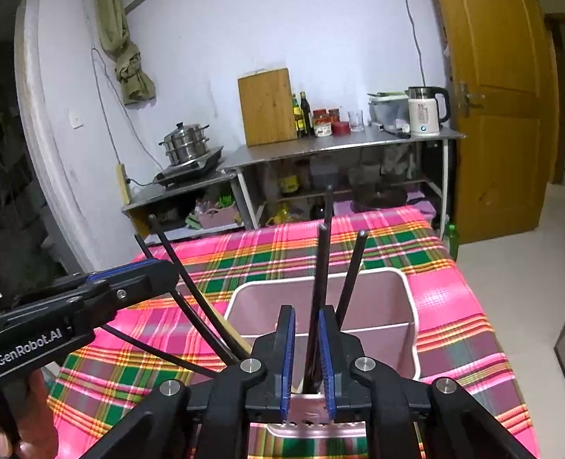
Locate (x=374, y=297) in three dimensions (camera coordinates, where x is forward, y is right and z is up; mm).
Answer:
(221, 82, -60)

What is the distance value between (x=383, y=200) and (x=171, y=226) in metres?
1.212

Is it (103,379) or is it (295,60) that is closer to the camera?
(103,379)

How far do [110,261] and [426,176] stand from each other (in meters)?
1.893

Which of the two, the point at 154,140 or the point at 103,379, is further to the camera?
the point at 154,140

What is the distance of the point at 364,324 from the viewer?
0.236 meters

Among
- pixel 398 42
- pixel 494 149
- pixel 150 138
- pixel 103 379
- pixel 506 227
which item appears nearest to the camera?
pixel 103 379

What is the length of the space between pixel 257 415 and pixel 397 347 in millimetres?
166

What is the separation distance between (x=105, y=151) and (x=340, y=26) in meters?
1.514

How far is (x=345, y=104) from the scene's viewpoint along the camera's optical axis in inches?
55.80

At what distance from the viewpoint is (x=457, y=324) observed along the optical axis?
270 mm

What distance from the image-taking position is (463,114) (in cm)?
100.8

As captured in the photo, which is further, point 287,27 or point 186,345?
point 287,27

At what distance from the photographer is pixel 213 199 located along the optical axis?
1363mm

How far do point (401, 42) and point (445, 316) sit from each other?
5.269 feet

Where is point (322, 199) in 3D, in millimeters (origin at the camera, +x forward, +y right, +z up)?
(1628, 246, 188)

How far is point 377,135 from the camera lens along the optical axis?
1202 mm

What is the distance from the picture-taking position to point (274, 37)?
4.163 feet

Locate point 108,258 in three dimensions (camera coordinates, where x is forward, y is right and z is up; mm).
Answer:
(1234, -976, -139)

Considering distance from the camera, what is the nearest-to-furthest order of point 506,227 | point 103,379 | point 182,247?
point 103,379, point 182,247, point 506,227

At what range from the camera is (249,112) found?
58.35 inches

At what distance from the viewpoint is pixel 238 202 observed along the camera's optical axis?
1310 mm

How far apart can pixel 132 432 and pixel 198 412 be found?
0.022 metres
